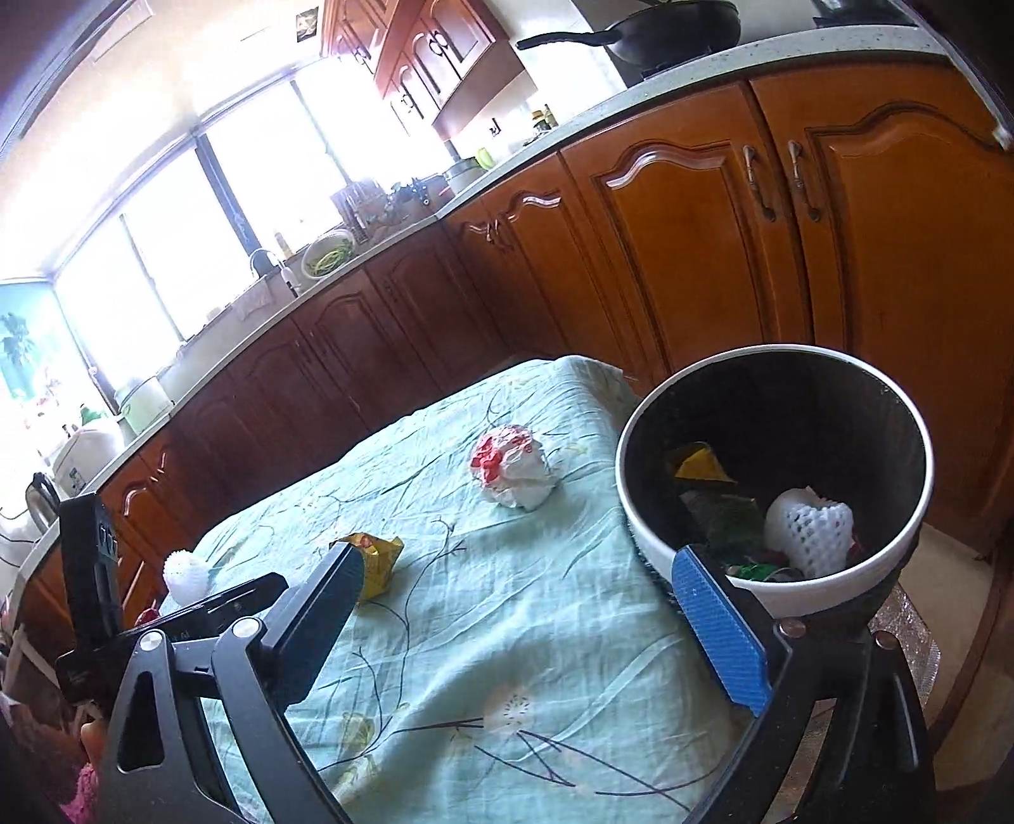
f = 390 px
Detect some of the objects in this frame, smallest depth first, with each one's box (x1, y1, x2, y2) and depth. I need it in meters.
- white foam fruit net: [764, 487, 853, 579]; 0.177 m
- crumpled yellow wrapper: [664, 442, 736, 490]; 0.233 m
- crumpled white red wrapper: [470, 424, 556, 510]; 0.264 m
- crumpled yellow wrapper: [331, 532, 404, 603]; 0.281 m
- silver pot: [444, 157, 485, 195]; 1.409 m

